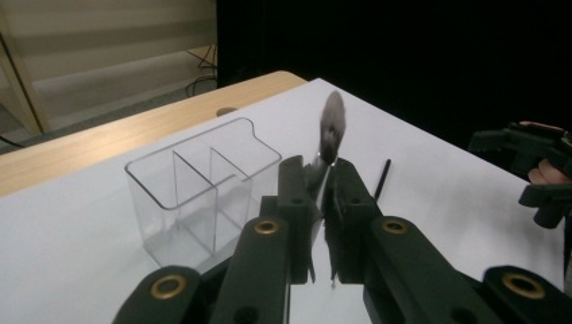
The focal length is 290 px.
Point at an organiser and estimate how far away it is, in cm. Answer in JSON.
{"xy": [201, 181], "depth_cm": 23.8}
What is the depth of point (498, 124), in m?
0.89
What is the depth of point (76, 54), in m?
1.25
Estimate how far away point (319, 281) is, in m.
0.29
